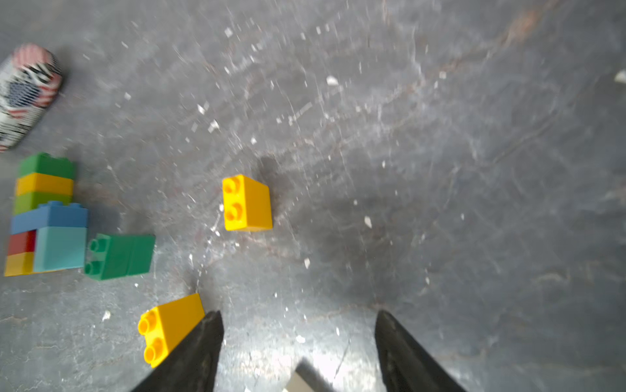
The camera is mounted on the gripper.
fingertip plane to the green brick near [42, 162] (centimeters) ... 16.0
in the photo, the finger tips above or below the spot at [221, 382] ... above
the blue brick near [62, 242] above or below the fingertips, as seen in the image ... above
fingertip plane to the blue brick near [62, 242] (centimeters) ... 10.7
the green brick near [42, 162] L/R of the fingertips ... left
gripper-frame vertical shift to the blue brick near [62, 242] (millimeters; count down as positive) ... 45
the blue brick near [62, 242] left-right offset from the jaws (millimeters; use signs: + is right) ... -235
